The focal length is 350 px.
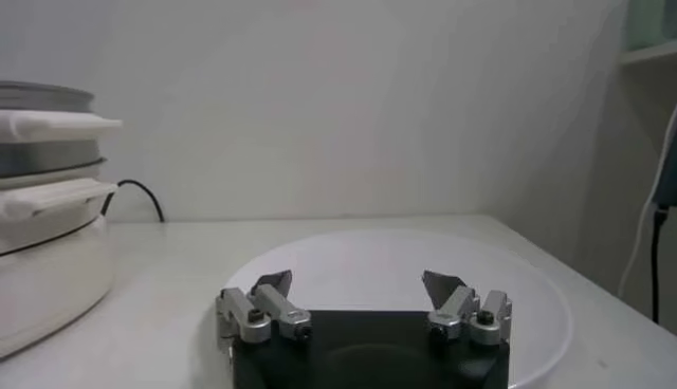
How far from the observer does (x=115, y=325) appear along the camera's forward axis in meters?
0.334

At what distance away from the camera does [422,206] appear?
66.4 cm

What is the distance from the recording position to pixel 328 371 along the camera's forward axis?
123 millimetres

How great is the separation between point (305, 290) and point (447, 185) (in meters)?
0.384

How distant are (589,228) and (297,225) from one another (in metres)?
0.568

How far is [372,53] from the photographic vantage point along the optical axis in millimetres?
598

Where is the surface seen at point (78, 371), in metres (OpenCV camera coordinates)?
(-0.208, 0.138, 0.271)

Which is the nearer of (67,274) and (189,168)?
(67,274)

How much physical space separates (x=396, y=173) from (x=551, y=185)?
0.298 metres

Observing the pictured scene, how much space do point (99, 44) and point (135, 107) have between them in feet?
0.390

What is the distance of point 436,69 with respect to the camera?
1.982 feet

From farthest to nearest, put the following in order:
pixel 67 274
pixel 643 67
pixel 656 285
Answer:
1. pixel 643 67
2. pixel 656 285
3. pixel 67 274

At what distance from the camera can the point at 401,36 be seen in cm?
59.2

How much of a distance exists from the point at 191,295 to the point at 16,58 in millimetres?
589

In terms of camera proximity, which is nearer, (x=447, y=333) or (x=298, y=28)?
(x=447, y=333)

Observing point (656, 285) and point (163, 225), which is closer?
point (656, 285)

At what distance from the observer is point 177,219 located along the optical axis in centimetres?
67.3

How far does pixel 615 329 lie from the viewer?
303 millimetres

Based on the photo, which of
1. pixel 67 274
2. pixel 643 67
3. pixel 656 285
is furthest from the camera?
pixel 643 67

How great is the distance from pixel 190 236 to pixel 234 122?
0.216 metres

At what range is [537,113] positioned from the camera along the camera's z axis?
0.622 meters

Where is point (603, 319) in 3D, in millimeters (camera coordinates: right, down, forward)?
(242, 114, 318)

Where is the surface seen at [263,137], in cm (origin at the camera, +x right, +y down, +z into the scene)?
(-14.4, -10.6, 63.4)
